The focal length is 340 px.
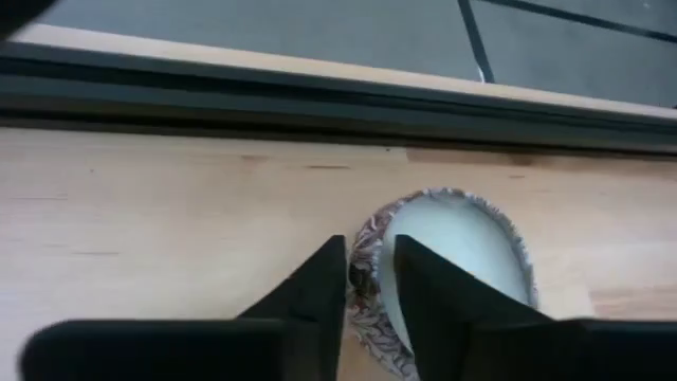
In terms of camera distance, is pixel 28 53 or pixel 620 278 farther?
pixel 620 278

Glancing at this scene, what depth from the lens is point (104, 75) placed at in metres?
0.12

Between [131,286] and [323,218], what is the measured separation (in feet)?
0.23

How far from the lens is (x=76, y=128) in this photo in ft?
0.40

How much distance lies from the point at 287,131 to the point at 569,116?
6.73 inches

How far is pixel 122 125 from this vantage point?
0.409 ft

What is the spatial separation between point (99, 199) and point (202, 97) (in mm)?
50

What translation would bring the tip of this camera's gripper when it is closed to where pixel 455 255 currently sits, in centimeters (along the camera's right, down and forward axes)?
(2.7, 0.1, 0.1)

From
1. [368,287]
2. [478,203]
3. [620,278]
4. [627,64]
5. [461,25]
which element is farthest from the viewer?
[627,64]

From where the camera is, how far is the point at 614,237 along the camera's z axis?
19.9 centimetres

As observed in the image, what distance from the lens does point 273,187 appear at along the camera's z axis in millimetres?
139

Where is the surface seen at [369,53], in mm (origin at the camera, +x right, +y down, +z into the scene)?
(105, -507, 1238)

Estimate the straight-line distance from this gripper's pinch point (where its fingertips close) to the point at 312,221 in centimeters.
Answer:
3.8

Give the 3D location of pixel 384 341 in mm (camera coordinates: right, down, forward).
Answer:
(13, 42, 98)

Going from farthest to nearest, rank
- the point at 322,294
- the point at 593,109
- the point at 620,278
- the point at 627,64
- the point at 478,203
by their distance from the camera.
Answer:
the point at 627,64 → the point at 593,109 → the point at 620,278 → the point at 478,203 → the point at 322,294

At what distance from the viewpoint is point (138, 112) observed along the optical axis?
0.400 feet

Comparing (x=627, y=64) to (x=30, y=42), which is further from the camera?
(x=627, y=64)

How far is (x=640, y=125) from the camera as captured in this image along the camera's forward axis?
0.752ft

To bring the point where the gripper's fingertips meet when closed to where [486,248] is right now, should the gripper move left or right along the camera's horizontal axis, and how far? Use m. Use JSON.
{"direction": "right", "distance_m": 0.039}

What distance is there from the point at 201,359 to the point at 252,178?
0.11 metres

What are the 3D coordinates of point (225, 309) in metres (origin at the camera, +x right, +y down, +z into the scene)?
(-0.039, 0.040, 0.117)

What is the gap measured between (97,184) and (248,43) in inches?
43.84

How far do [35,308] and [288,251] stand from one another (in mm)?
77

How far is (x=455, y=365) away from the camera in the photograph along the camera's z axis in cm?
6.4

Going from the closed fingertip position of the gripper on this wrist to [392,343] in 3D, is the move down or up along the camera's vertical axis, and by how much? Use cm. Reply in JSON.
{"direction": "down", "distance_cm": 2.3}

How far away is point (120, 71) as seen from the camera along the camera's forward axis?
0.12 m

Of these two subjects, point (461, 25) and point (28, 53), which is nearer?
point (28, 53)
